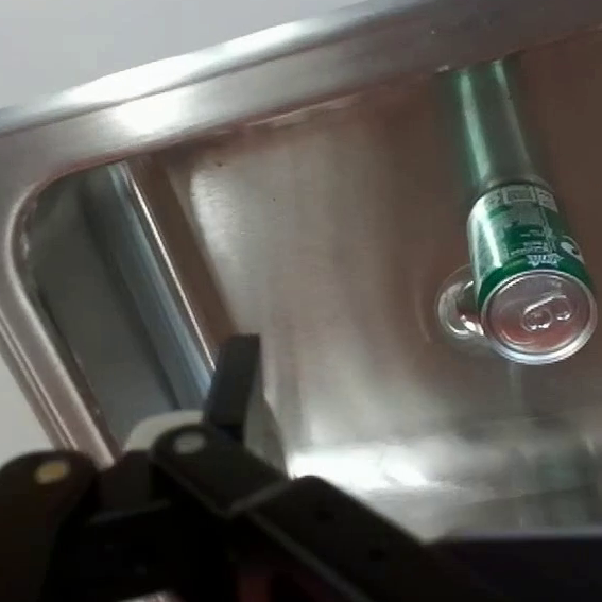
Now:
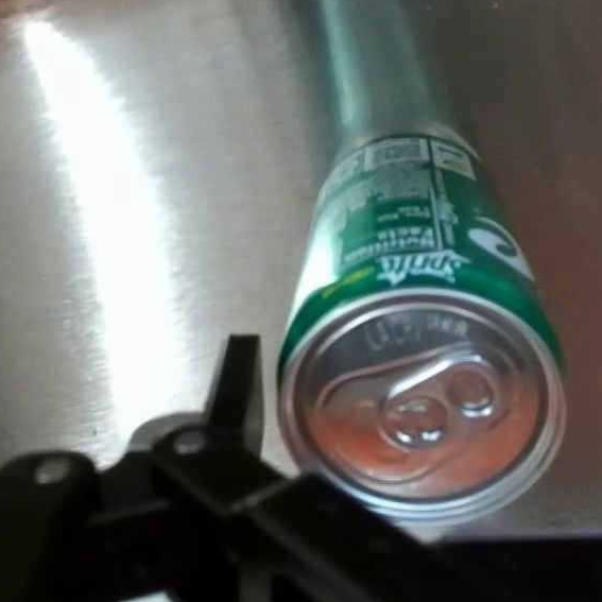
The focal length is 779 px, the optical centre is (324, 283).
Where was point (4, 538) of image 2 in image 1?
on the gripper
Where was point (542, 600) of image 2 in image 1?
on the gripper
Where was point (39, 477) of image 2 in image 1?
on the gripper
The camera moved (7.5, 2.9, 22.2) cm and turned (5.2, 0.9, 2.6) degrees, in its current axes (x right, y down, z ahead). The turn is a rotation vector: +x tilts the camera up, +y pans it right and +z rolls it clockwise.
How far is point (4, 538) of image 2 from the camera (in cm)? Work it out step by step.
Same point in image 1: it moves with the camera, so can't triangulate
Estimated depth ≈ 9.5 cm
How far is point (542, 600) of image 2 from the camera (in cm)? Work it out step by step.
Same point in image 1: it moves with the camera, so can't triangulate
Estimated depth ≈ 8.6 cm
